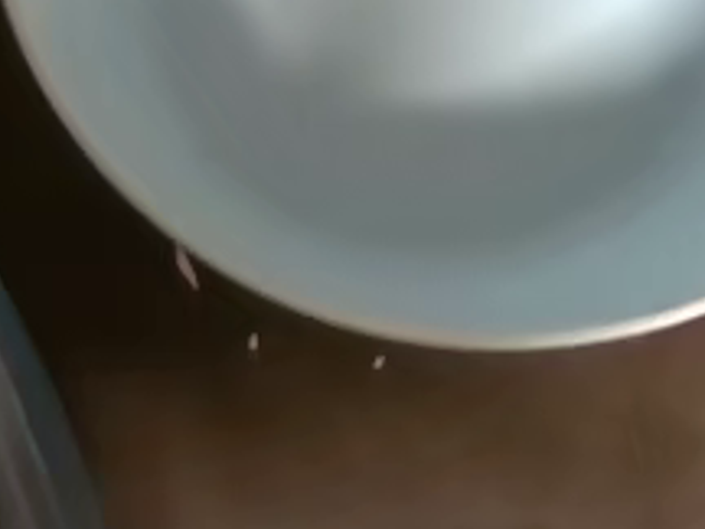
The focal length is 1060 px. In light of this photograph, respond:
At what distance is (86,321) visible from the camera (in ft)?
0.466

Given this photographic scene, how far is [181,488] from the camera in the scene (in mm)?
141

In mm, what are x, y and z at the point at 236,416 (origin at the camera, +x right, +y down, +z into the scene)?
(-16, 20, 143)

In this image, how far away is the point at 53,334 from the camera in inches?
5.57

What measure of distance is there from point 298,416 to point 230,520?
0.055ft

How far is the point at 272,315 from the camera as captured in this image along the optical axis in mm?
144

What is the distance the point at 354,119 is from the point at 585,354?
0.043 m

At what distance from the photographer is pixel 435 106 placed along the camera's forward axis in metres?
0.148

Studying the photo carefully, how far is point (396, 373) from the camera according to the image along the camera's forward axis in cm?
14.5

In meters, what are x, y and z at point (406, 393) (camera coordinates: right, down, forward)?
(0.006, 0.017, 0.145)

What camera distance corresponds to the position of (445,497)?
5.66 inches

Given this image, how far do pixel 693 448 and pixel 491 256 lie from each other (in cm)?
3.5

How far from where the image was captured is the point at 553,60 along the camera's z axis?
0.150 m

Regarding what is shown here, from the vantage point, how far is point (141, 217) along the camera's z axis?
0.144 meters

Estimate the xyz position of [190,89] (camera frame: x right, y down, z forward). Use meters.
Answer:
(-0.022, -0.024, 0.146)

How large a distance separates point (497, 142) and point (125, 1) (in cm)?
5.4

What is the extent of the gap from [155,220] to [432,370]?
4.2 cm
